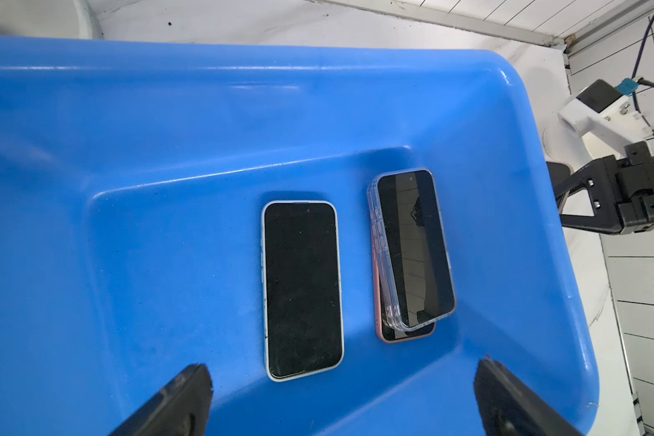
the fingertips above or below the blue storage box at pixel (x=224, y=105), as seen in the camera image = below
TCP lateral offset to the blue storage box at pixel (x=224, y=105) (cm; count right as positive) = -6.7
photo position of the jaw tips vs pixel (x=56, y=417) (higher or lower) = higher
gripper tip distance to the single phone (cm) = 17.6
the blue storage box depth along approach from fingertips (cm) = 12.3
